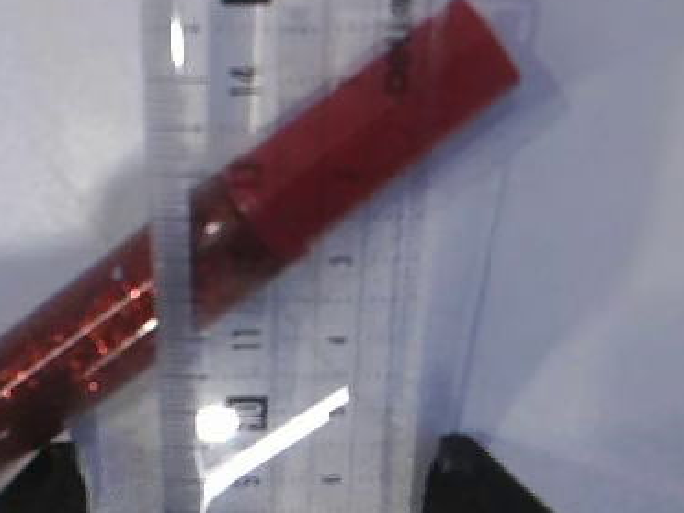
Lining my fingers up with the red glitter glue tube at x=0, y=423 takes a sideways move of three centimetres left.
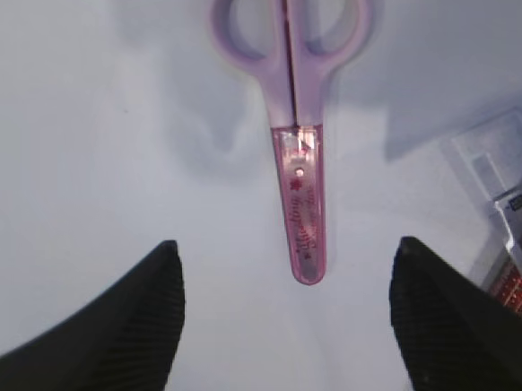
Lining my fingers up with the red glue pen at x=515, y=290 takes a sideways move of nine centimetres right.
